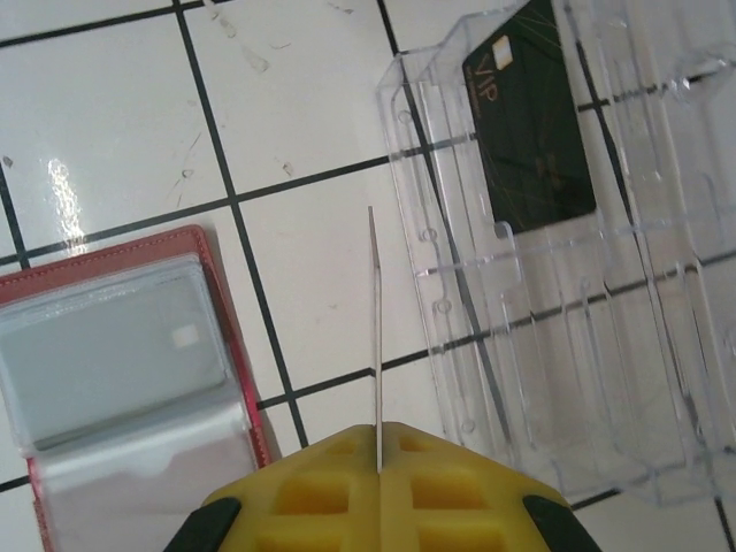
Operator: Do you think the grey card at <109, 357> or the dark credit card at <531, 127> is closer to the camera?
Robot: dark credit card
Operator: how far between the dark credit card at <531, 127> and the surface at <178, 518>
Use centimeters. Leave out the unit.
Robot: 23.2
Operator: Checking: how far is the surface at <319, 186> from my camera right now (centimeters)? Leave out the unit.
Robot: 22.7
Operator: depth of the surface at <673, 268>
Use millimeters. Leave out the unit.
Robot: 245
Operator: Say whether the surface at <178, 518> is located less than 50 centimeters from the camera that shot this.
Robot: Yes.
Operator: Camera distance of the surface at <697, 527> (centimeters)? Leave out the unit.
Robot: 24.0
